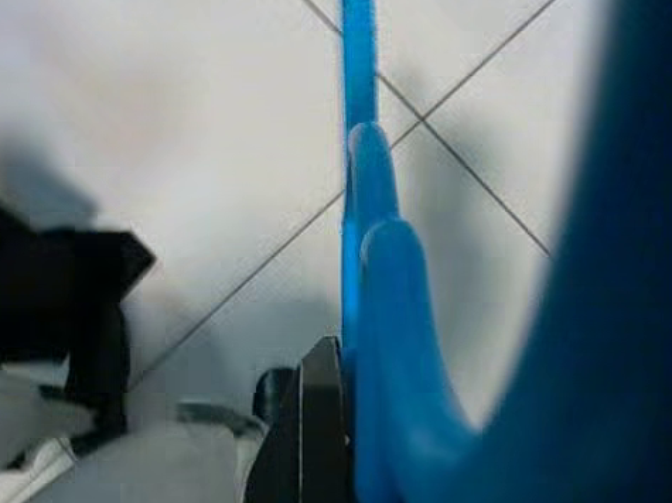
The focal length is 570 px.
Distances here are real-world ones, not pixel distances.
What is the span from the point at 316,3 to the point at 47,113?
0.337m

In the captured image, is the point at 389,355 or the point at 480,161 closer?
the point at 389,355

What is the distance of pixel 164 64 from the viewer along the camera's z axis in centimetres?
64.0

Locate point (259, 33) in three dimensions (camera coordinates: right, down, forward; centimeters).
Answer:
(-8.7, -24.3, 63.3)

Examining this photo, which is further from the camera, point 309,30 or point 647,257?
point 309,30

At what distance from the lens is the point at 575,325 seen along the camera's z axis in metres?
0.044

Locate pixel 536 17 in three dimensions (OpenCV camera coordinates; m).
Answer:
(0.207, -0.244, 0.614)

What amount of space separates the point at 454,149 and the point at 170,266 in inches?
13.40

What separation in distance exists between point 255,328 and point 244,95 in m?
0.261

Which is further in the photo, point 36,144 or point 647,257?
point 36,144

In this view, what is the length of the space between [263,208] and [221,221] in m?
0.051

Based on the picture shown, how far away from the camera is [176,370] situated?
65.8 centimetres

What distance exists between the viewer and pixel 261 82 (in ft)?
2.064

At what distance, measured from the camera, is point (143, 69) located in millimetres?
642

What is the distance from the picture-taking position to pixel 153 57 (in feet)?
2.100

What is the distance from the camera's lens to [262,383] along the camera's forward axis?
641 millimetres

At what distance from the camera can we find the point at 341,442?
72 millimetres

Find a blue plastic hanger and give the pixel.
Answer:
(379,264)
